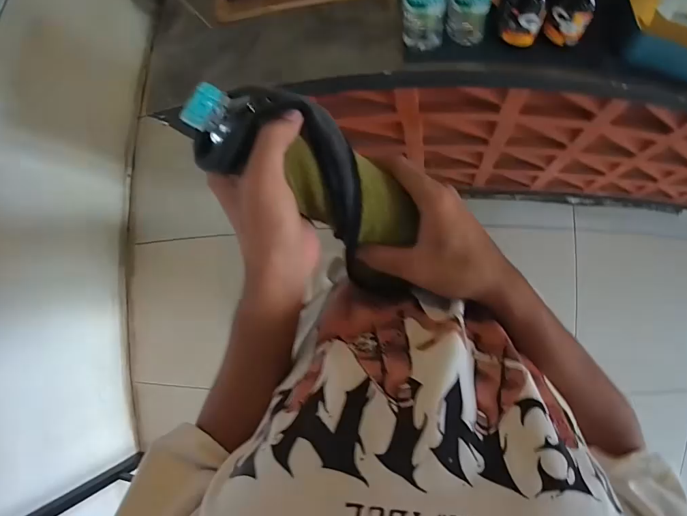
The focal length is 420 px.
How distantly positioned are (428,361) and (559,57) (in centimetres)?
53.6

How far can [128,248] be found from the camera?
170.8cm

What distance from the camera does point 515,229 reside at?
58.93 inches

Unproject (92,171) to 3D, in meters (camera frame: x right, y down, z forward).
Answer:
(-0.865, -0.330, 1.249)

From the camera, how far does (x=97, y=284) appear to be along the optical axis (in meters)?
1.28

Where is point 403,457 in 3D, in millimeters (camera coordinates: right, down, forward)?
(30, 99, 191)

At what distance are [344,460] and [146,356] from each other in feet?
5.64

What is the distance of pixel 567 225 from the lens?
1360 mm

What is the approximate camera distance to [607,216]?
4.491 ft

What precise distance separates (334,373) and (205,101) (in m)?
0.20

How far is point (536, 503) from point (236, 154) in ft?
0.90

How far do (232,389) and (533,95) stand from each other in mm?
684

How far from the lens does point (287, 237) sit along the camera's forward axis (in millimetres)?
284

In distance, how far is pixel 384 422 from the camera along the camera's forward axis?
0.21m

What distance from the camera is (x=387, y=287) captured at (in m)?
0.36

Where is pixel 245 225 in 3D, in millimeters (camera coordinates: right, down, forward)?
(-67, -23, 283)

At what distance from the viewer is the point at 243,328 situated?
1.023ft
